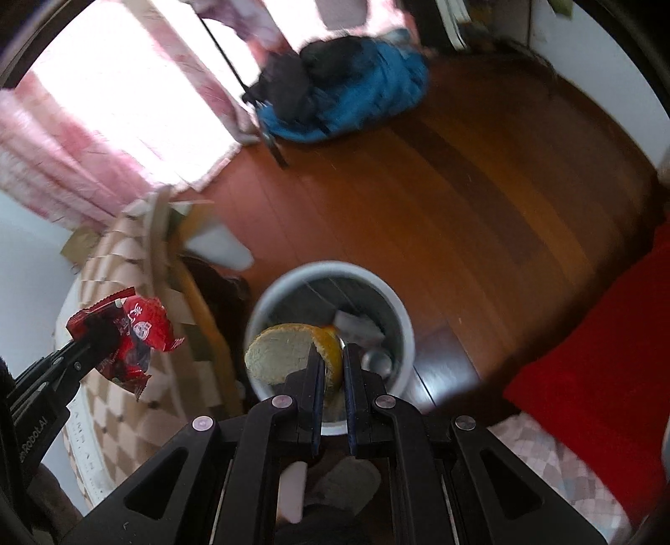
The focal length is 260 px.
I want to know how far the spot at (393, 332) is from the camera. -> 431mm.
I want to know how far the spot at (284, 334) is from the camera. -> 125mm.
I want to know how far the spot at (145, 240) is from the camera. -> 387mm.
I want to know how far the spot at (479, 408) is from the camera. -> 477mm.
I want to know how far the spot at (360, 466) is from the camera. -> 485mm.
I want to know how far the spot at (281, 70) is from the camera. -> 597mm.
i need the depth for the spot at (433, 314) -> 574mm.
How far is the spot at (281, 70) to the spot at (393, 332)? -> 827mm.
